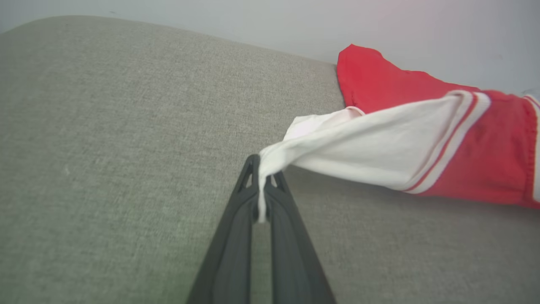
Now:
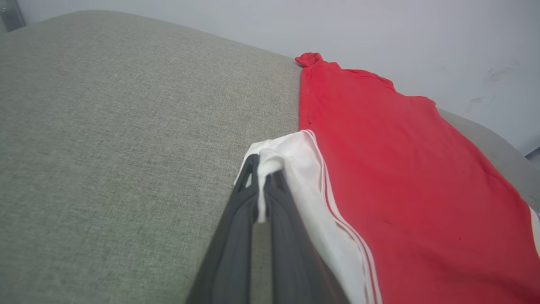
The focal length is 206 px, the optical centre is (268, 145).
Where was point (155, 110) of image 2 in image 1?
[139, 252]
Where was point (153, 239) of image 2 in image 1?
out of view
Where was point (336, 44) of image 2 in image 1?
[374, 32]
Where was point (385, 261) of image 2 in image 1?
out of view
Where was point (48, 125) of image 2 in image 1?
out of view
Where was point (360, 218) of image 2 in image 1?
out of view
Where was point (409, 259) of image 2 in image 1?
out of view
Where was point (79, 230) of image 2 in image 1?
out of view
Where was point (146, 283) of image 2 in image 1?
out of view
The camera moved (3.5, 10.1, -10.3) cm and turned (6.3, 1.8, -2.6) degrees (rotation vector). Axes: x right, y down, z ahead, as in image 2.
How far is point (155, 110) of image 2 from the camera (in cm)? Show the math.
Same point in image 1: (139, 252)
Lens distortion: small
Corrected for the turn = (139, 252) rotated by (-6.3, -1.8, 2.6) degrees = (115, 279)
Disparity in y = 279 - 110 = 169 px
Pixels from centre = 279 - 145 = 134 px
Depth = (focal length · move down - pixels from centre · move ahead) / disparity = (206 · 10.1 - 134 · (-10.3)) / 169 = (2080.6 - (-1380.2)) / 169 = 3460.8 / 169 = 20.5 cm
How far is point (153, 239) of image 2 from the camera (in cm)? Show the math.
Same point in image 1: out of view, so can't triangulate
Depth by eye ≈ 13.5 cm
